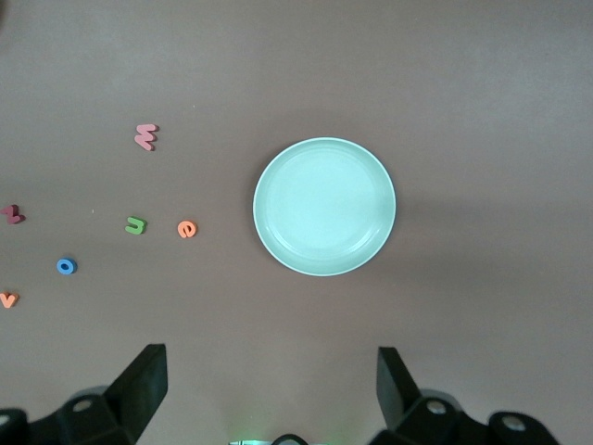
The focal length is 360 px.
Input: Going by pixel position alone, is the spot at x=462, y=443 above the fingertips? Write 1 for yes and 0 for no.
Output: 0
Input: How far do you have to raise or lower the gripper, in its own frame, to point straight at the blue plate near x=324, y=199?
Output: 5.3 cm up
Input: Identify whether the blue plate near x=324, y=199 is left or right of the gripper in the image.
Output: right
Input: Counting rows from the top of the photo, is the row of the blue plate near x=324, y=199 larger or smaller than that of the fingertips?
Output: smaller
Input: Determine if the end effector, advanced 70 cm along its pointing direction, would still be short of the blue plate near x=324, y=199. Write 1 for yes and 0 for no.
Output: 0
